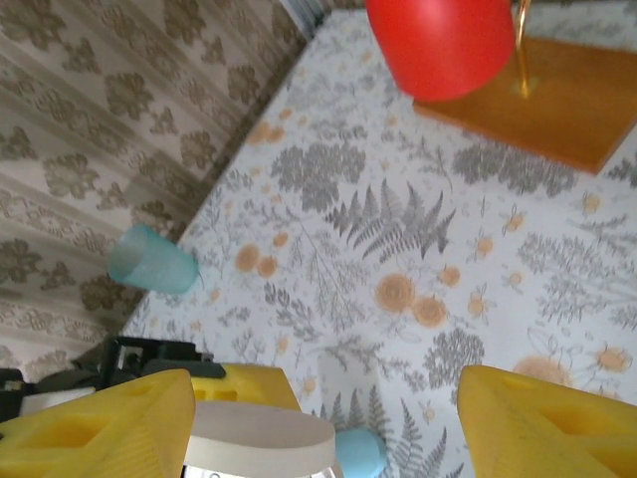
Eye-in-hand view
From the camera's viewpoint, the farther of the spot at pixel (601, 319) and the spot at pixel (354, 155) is the spot at pixel (354, 155).
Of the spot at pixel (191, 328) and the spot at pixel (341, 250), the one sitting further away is the spot at pixel (191, 328).
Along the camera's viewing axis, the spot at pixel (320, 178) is 51.5 cm out.
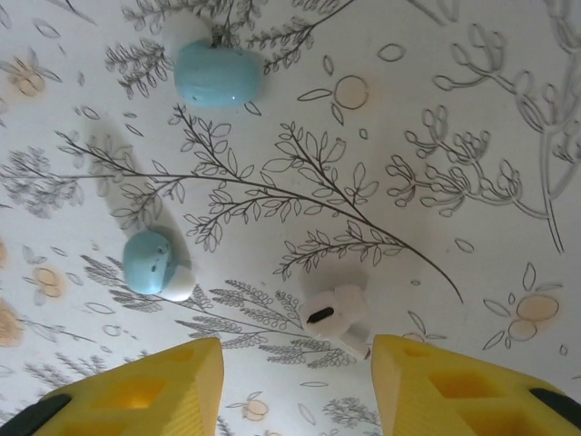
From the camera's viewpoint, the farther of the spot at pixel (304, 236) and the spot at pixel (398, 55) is the spot at pixel (304, 236).
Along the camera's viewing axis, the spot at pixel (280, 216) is 11.4 cm out.
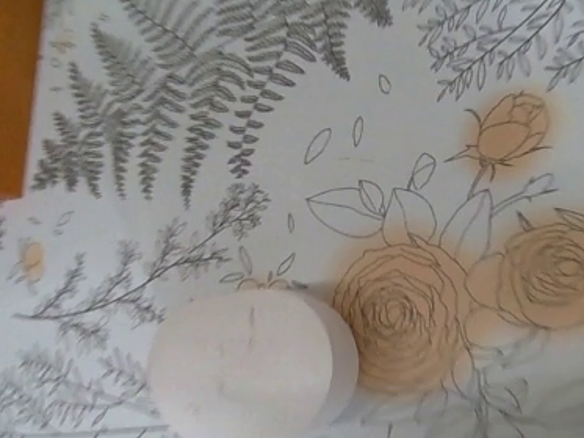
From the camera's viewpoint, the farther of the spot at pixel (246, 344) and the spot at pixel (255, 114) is the spot at pixel (255, 114).
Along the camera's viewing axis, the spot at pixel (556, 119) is 15.8 cm out.
